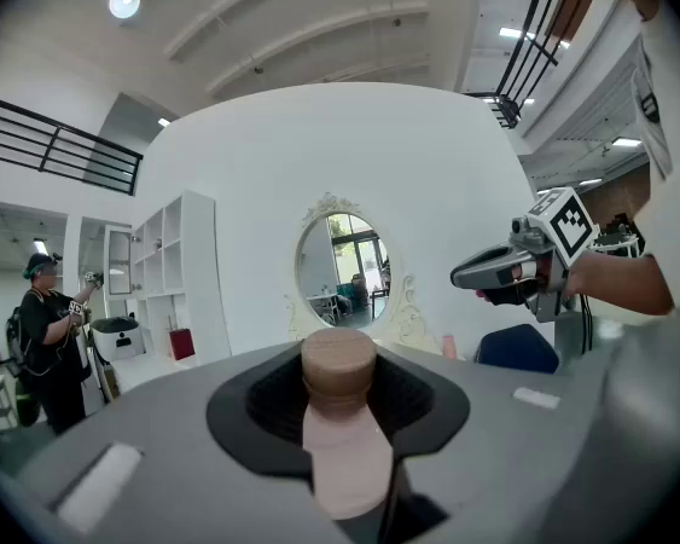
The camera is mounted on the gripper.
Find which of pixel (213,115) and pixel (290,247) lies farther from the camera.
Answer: pixel (213,115)
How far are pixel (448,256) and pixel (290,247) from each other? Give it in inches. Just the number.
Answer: 29.0
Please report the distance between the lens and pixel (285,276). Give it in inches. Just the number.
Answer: 35.9
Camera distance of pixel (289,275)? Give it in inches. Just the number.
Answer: 34.4
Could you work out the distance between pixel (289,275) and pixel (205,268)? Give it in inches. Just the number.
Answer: 22.8
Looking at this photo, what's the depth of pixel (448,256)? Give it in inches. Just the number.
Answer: 27.8
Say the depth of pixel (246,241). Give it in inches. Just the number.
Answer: 38.4
